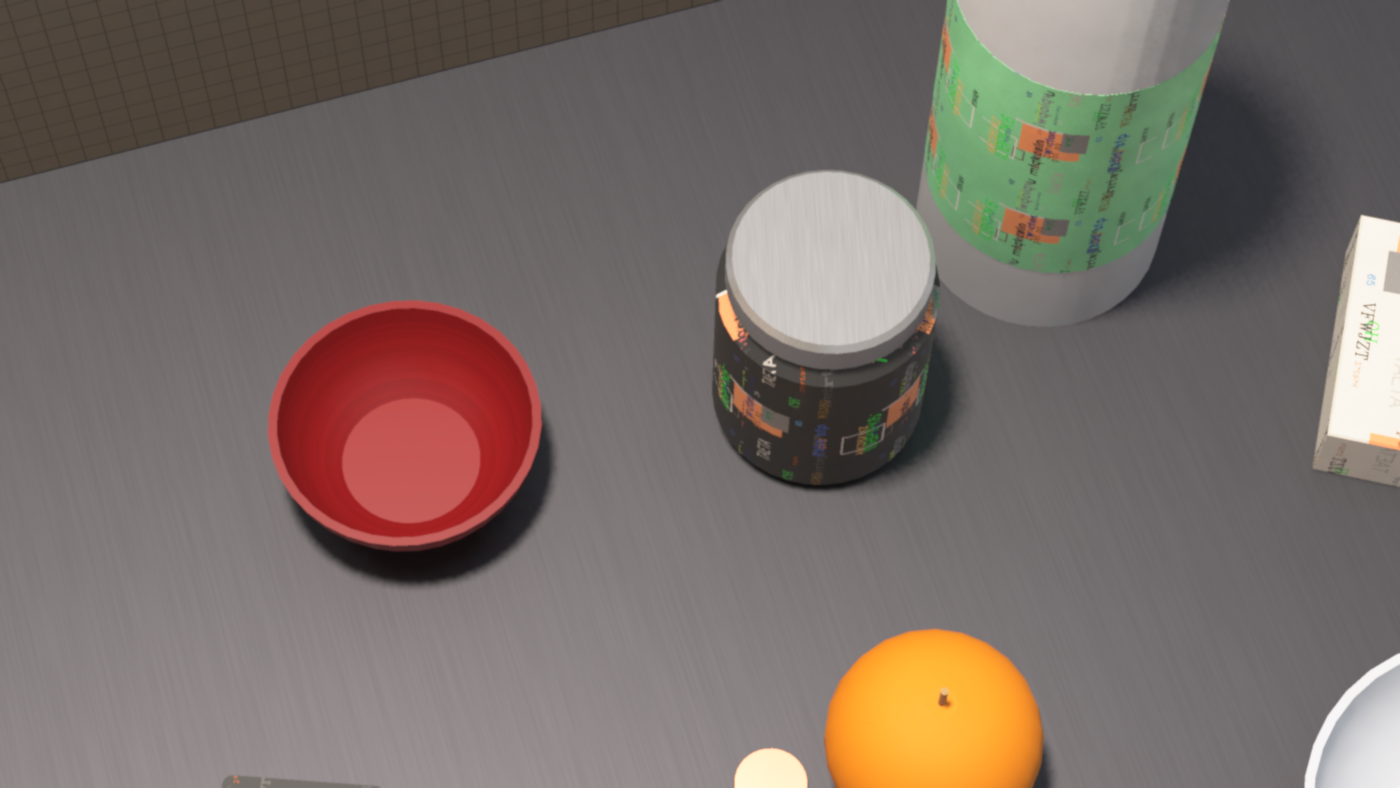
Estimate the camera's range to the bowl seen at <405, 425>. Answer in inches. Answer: 43
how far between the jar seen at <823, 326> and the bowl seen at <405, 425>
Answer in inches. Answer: 7
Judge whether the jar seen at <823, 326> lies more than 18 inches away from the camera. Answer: Yes
